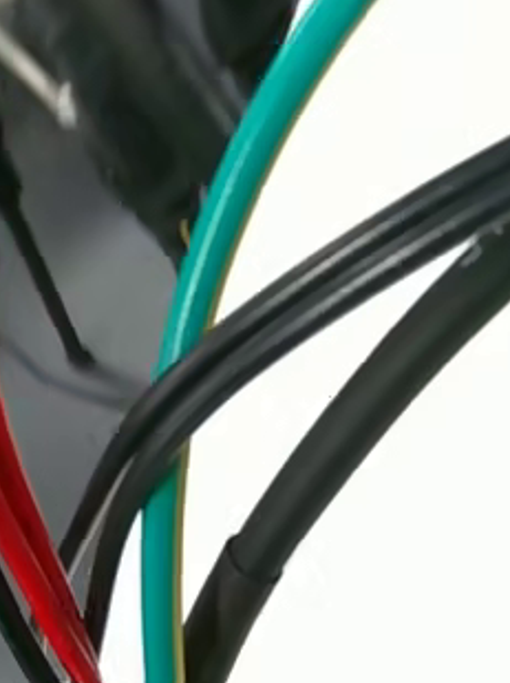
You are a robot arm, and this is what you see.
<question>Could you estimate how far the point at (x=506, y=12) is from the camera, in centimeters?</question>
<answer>50.3 cm.</answer>
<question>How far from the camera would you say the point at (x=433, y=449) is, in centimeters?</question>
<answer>40.7 cm.</answer>
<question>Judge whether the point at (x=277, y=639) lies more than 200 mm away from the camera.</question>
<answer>Yes.</answer>
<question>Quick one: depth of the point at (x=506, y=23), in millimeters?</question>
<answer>500 mm.</answer>
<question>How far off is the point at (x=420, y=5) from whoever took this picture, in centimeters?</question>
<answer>53.3 cm.</answer>
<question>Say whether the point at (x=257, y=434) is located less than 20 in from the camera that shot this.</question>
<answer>Yes.</answer>
